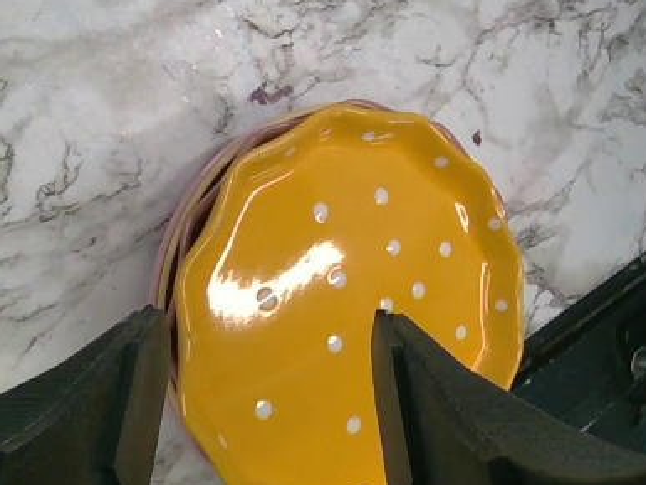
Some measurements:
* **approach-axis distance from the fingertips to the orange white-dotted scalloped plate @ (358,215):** 126 mm.
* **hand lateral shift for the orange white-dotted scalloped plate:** 34 mm to the right.
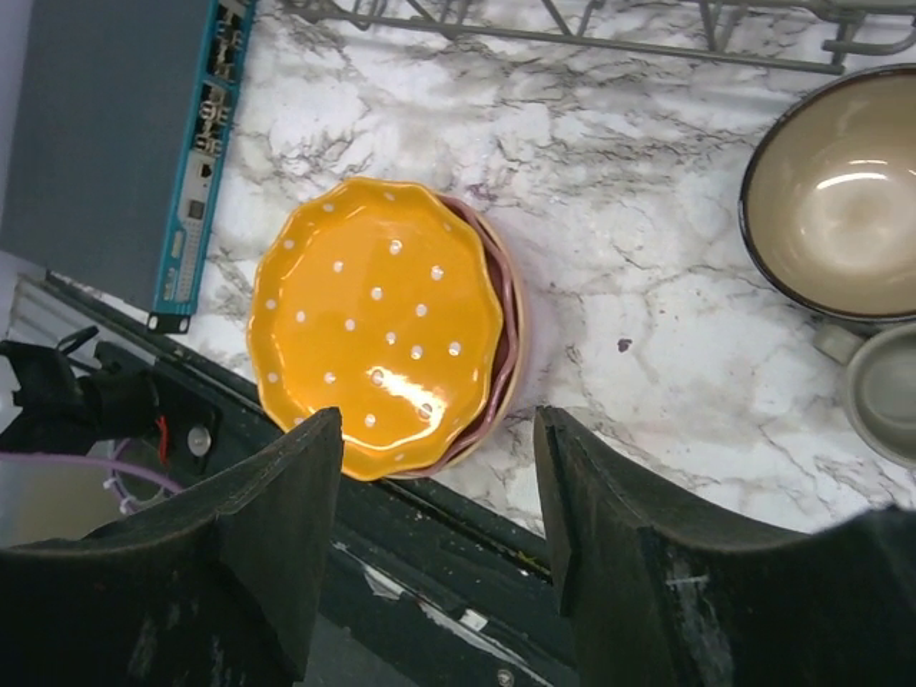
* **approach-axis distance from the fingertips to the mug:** 86 mm.
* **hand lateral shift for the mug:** 221 mm to the right.
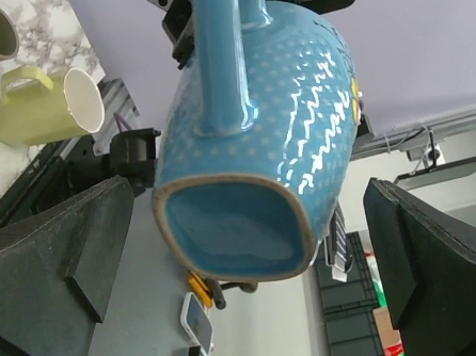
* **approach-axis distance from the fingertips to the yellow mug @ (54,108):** 246 mm.
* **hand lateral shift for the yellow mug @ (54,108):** 233 mm to the left.
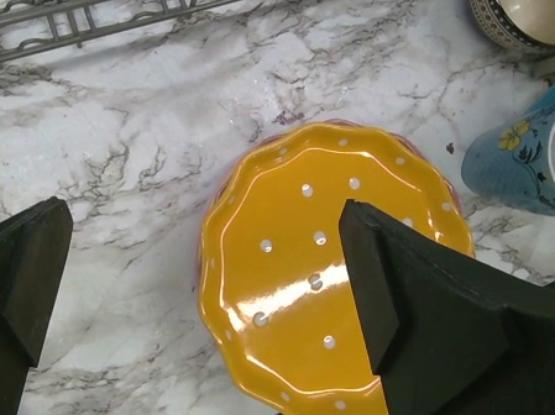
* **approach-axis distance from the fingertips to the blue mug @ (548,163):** 110 mm.
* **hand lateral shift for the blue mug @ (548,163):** 213 mm to the right.
